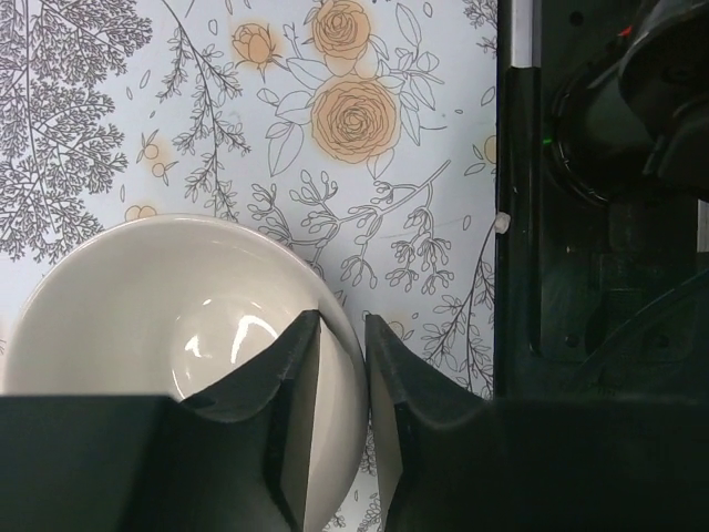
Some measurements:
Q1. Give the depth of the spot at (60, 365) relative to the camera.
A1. About 15.4 cm

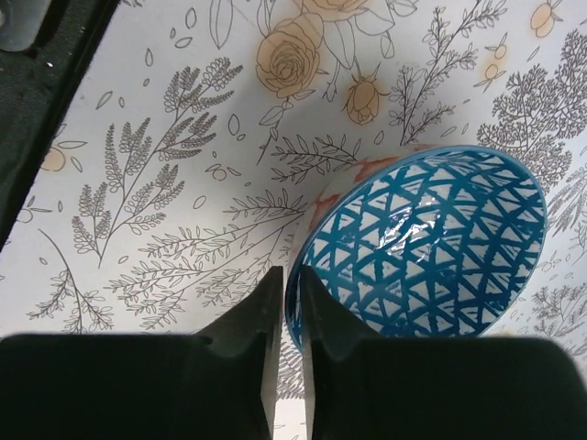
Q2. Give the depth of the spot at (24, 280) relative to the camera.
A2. About 16.6 cm

